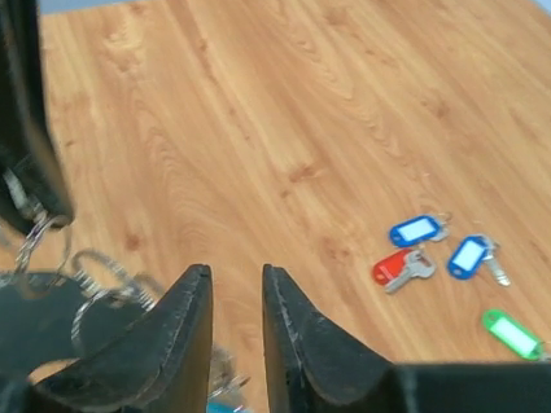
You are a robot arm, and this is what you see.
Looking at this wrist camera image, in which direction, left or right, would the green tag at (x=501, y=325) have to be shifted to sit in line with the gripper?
left
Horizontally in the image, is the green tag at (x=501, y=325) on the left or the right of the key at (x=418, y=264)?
right
